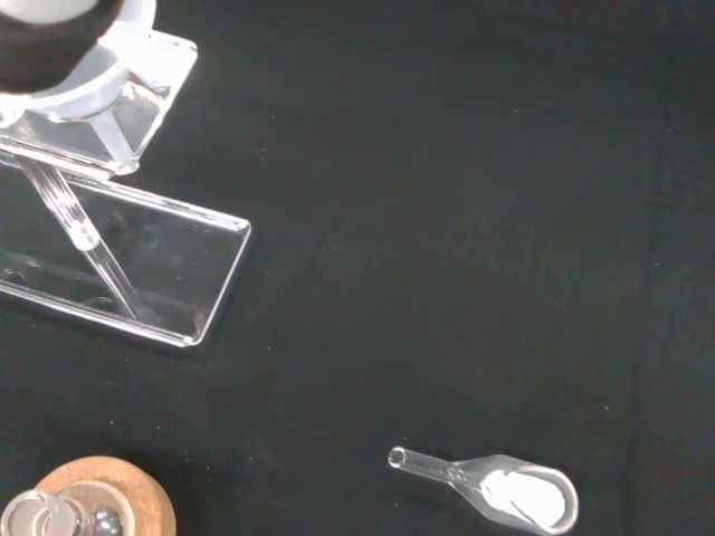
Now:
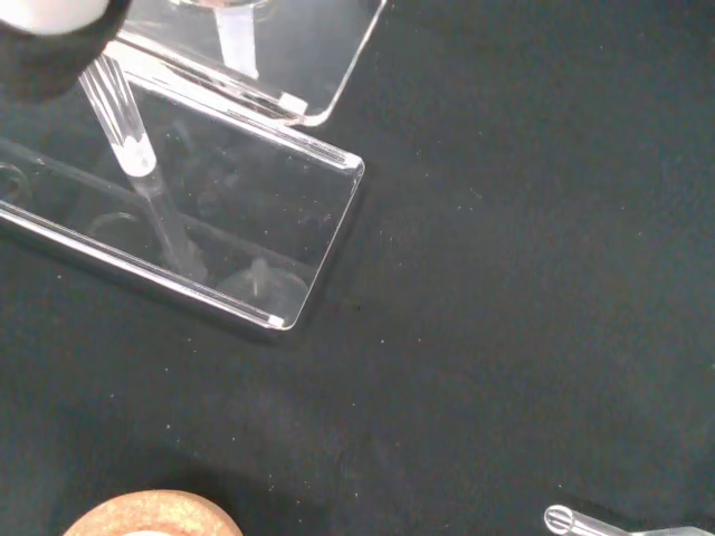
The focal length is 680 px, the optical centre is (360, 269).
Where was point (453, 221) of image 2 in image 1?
[319, 258]
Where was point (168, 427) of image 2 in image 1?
[111, 422]
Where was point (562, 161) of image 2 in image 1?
[400, 207]
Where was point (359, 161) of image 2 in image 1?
[247, 223]
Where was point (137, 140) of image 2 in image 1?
[81, 222]
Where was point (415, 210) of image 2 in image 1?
[291, 253]
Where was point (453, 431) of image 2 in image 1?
[322, 406]
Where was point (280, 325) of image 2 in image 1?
[191, 341]
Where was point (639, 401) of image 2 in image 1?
[462, 371]
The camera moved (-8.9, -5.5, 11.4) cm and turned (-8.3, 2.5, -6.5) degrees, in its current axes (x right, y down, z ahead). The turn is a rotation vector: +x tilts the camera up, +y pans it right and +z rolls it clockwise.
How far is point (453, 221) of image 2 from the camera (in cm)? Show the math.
Match in image 1: (319, 258)
Lens distortion: small
Without the rotation = (319, 258) rotated by (8.3, -2.5, 6.5) degrees = (296, 152)
Shift in x = 296 - 453 = -157 px
Pixels from centre = 296 - 360 = -64 px
Depth = (focal length * move right - pixels from centre * move ahead) / shift = (680 * (-8.9) - (-64) * 11.4) / (-157) = (-6052 - (-729.6)) / (-157) = -5322.4 / (-157) = 33.9 cm
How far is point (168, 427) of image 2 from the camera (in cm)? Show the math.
Match in image 1: (111, 422)
Lens distortion: small
Without the rotation = (111, 422) rotated by (8.3, -2.5, 6.5) degrees = (72, 292)
Shift in y = 292 - 427 = -135 px
Pixels from centre = 292 - 269 = 23 px
Depth = (focal length * move down - pixels from centre * move ahead) / shift = (680 * (-5.5) - 23 * 11.4) / (-135) = (-3740 - 262.2) / (-135) = -4002.2 / (-135) = 29.6 cm
